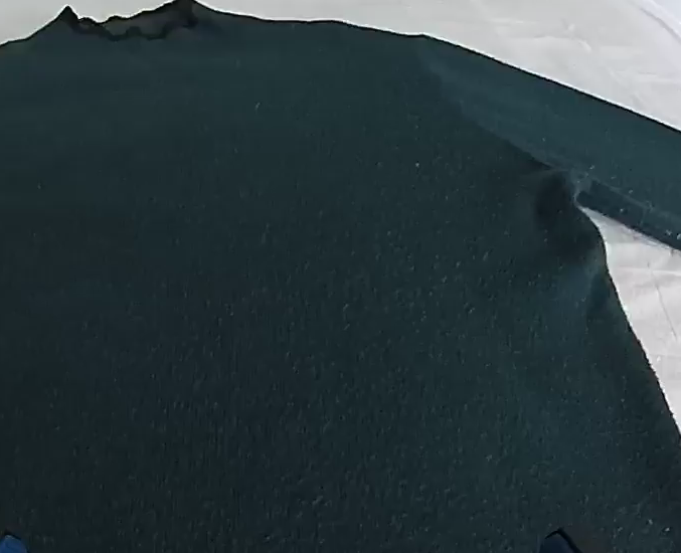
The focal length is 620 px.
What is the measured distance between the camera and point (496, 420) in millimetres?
221

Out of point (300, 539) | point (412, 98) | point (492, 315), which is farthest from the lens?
point (412, 98)

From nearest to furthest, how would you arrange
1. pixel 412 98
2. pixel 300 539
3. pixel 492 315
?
pixel 300 539 < pixel 492 315 < pixel 412 98

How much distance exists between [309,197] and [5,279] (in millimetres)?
140

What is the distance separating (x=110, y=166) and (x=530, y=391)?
22.0cm

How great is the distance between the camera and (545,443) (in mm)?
219

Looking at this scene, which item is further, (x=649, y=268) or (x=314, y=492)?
(x=649, y=268)

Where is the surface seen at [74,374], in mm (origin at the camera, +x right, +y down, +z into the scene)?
(-96, 35, 207)

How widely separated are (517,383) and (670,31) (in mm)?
519

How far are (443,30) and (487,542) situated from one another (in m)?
0.416

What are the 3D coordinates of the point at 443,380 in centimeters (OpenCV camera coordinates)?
(3.9, 3.9, 22.8)

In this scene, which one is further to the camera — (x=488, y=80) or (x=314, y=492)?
(x=488, y=80)

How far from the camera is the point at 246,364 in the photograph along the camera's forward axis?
0.219m

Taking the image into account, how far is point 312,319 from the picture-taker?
236mm

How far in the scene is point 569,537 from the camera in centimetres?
9.7

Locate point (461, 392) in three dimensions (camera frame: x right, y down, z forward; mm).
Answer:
(46, 43, 226)

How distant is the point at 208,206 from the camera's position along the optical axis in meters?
0.271

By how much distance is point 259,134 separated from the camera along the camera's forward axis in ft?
1.027

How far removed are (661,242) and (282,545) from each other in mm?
270

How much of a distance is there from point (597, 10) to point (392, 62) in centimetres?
32.1

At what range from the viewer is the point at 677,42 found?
1.743 ft

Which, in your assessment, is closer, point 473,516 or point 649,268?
point 473,516

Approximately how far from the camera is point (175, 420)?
0.660 ft
